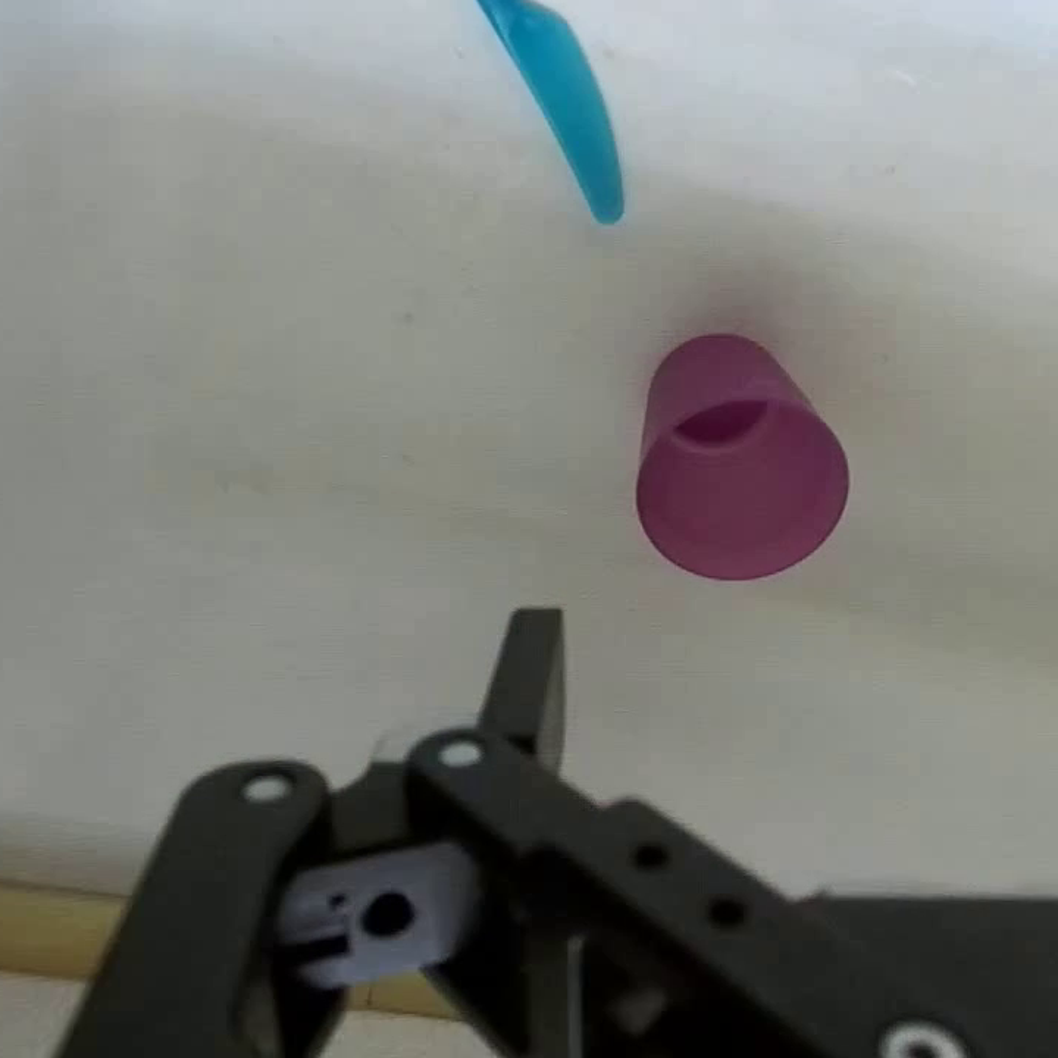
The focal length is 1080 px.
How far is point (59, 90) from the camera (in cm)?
35.8
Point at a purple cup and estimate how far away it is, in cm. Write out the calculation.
Position in the image: (745, 460)
Endpoints: (643, 446), (847, 473)
Apparent span = √((847 − 643)² + (473 − 446)²) = 206 px
Actual span ≈ 7.3 cm
Depth = focal length × actual span / apparent span = 1080 × 7.3 / 206 = 38.3 cm
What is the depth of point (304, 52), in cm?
36.9
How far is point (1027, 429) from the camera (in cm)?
47.2
